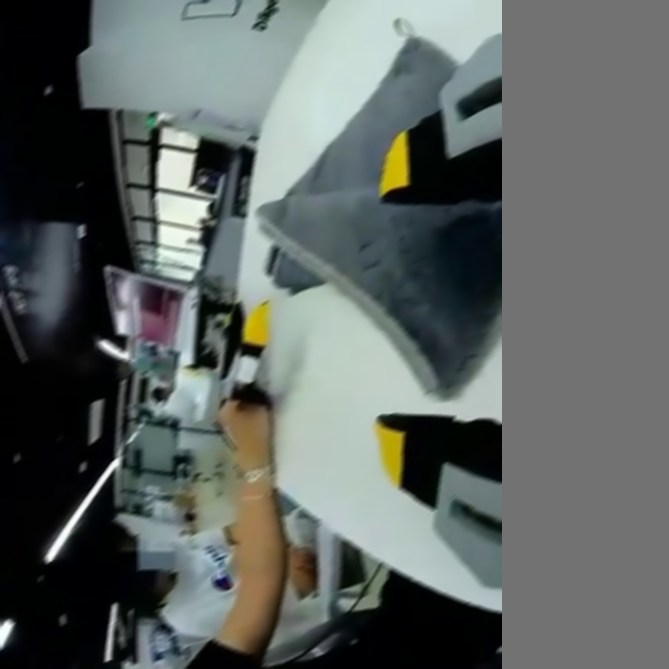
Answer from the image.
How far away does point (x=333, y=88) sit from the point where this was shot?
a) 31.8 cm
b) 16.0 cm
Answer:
a) 31.8 cm
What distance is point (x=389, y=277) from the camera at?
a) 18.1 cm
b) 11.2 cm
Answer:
a) 18.1 cm
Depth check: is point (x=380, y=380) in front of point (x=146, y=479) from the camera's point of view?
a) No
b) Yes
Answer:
b) Yes
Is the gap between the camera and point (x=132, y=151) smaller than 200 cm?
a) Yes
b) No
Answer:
b) No
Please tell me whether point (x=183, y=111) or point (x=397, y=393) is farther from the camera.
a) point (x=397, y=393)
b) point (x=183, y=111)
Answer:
b) point (x=183, y=111)
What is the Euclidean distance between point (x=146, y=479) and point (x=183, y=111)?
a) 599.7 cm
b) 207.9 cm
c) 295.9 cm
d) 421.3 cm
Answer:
a) 599.7 cm
